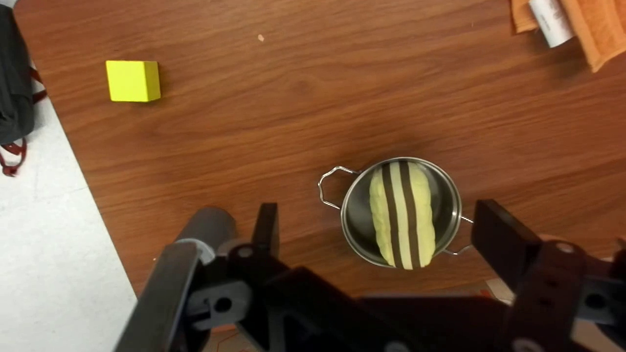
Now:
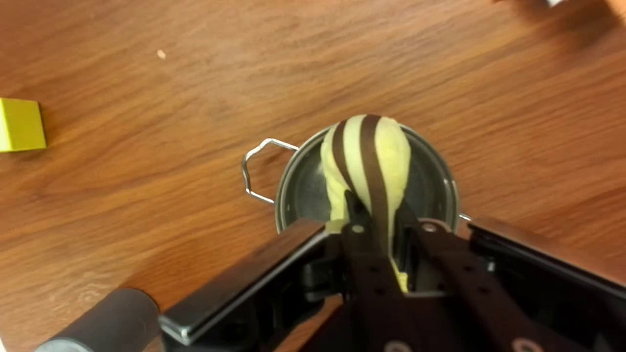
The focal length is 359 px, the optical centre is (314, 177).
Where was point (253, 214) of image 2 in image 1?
[313, 165]
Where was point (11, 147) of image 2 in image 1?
[147, 99]
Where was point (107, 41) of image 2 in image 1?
[219, 21]
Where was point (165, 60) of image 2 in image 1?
[263, 43]
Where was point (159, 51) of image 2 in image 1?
[259, 35]
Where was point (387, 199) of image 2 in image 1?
moved
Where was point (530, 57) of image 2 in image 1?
[527, 78]
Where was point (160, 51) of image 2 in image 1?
[260, 35]
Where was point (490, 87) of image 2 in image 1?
[496, 96]
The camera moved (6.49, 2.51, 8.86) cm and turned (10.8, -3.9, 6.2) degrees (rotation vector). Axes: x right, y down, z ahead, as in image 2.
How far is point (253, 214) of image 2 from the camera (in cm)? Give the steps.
In image 1: (313, 165)
Lens distortion: small
With the camera's turn undone = (313, 165) rotated by (-10.8, 3.9, -6.2) degrees = (340, 232)
Disparity in x = 340 - 253 = 87 px
Pixels from centre = 340 - 314 = 26 px
Depth = (focal length · move right - pixels from centre · move ahead) / disparity = (359 · 6.49 - 26 · 8.86) / 87 = (2329.91 - 230.36) / 87 = 2099.55 / 87 = 24.1 cm
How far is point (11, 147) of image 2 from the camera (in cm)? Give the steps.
In image 1: (147, 99)
Lens distortion: small
With the camera's turn undone = (147, 99) rotated by (-10.8, 3.9, -6.2) degrees = (175, 185)
Disparity in x = 175 - 11 = 164 px
Pixels from centre = 175 - 314 = -139 px
Depth = (focal length · move right - pixels from centre · move ahead) / disparity = (359 · 6.49 - (-139) · 8.86) / 164 = (2329.91 - (-1231.54)) / 164 = 3561.45 / 164 = 21.7 cm
